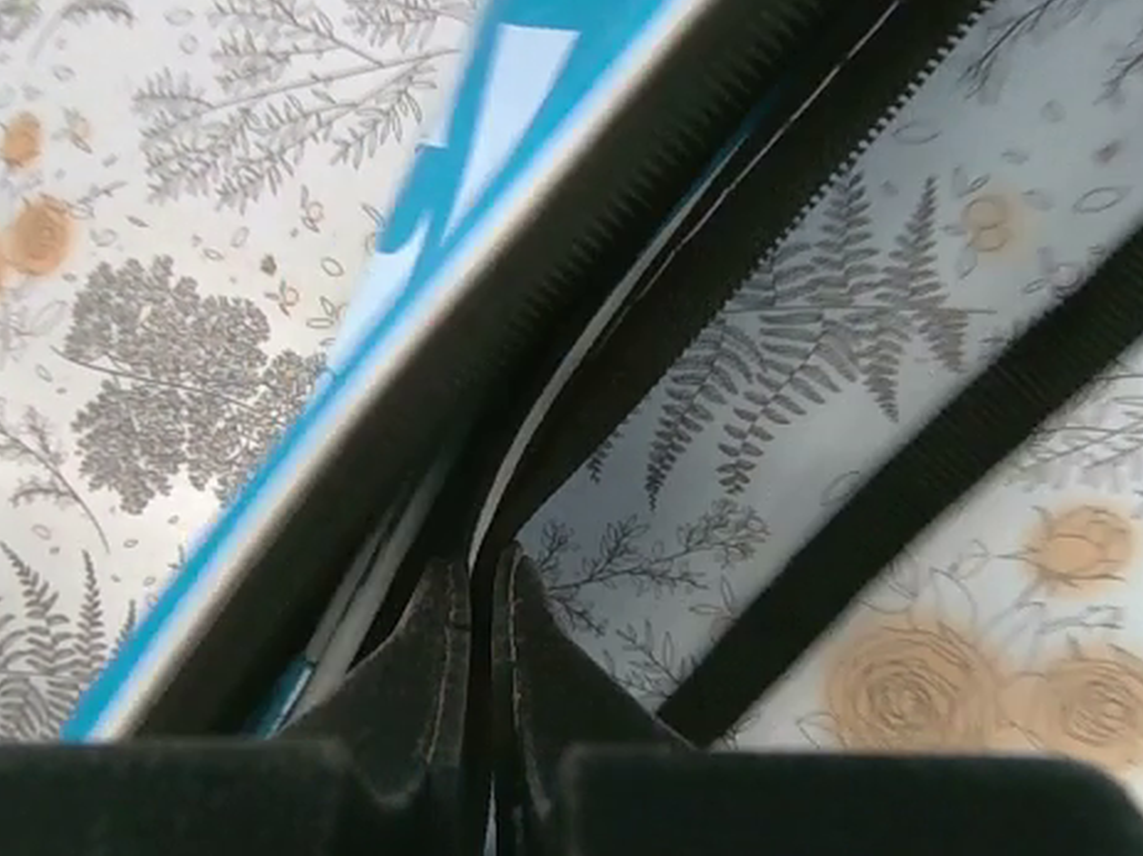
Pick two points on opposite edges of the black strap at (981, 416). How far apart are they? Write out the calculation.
Actual size ≈ 1.8 cm
Opposite edges: (959, 393), (1011, 449)
Size in pixels = sqrt((1011 - 959)^2 + (449 - 393)^2) = 76 px
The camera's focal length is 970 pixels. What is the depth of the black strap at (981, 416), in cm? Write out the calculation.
Depth = focal length * actual size / size in pixels = 970 * 1.8 / 76 = 23.0 cm
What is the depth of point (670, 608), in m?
0.268
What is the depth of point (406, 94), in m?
0.301
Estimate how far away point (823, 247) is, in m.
0.252
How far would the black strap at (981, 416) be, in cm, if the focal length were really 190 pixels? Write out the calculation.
Depth = focal length * actual size / size in pixels = 190 * 1.8 / 76 = 4.5 cm
